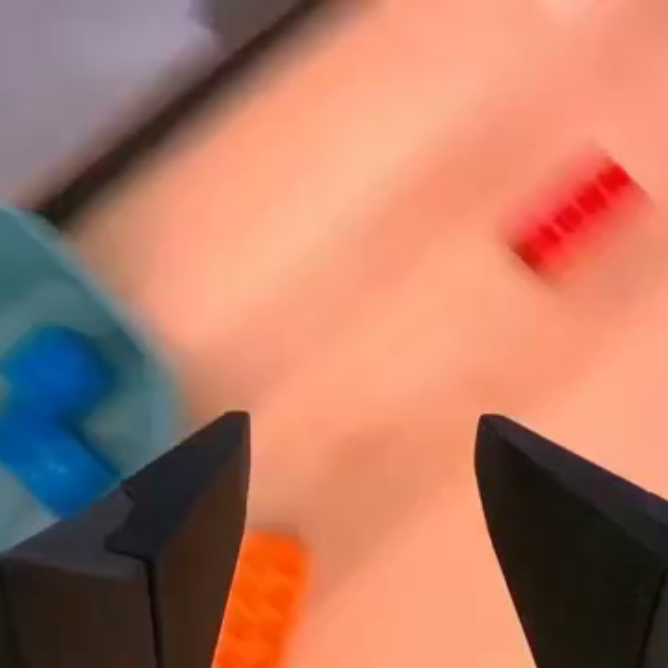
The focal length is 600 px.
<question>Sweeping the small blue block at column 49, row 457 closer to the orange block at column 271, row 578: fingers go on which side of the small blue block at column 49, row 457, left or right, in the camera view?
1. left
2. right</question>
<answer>1</answer>
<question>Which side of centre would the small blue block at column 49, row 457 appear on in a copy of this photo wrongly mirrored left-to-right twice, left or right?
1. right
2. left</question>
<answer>2</answer>
